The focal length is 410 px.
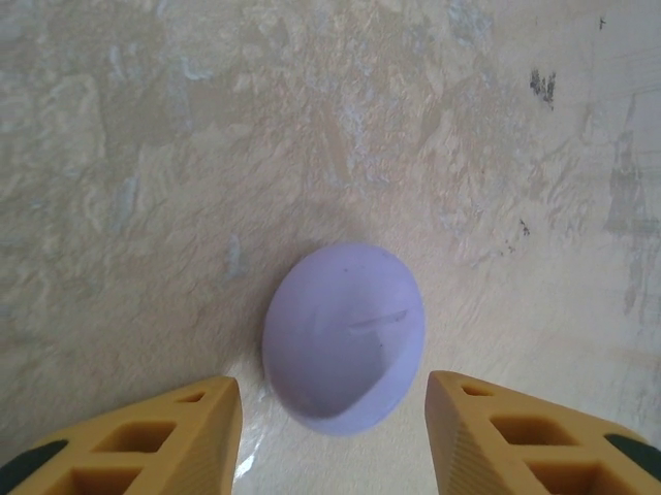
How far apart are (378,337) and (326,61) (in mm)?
77

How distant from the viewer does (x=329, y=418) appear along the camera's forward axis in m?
0.097

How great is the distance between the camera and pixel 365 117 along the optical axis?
0.405 feet

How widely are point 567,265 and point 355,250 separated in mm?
192

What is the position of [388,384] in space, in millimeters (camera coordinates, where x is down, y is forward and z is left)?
(36, 106, -16)

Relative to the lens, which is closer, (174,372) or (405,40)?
(174,372)

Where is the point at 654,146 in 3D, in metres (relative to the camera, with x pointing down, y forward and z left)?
(-0.090, 0.361, -0.295)

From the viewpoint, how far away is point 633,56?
1.006 ft

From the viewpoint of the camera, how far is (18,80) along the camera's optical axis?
0.226 ft

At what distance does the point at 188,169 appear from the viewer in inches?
3.50

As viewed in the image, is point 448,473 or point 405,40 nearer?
point 448,473

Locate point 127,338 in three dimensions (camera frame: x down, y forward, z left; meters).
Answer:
(0.019, 0.082, 0.041)

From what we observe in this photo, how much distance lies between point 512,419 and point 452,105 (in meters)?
0.120

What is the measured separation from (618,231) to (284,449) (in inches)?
12.14

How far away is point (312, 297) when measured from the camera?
0.092m

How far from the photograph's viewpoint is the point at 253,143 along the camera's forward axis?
9.9 centimetres

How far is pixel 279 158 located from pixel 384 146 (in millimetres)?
41

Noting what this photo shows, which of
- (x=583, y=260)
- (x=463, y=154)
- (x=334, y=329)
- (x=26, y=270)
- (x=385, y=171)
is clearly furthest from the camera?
(x=583, y=260)

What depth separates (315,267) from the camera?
97 mm

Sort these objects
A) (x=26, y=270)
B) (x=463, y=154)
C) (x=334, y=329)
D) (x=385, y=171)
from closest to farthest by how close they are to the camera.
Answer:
1. (x=26, y=270)
2. (x=334, y=329)
3. (x=385, y=171)
4. (x=463, y=154)

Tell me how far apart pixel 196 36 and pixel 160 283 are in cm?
5.5

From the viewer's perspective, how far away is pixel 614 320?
0.307m

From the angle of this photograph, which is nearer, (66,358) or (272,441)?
(66,358)
